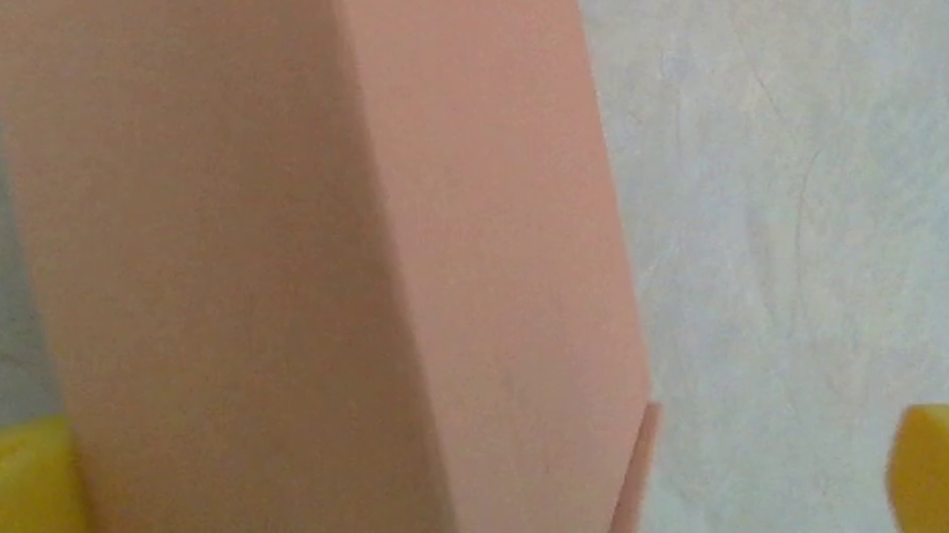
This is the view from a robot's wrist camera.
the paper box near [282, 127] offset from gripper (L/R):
Left 0.020 m.
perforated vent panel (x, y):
Not in view.
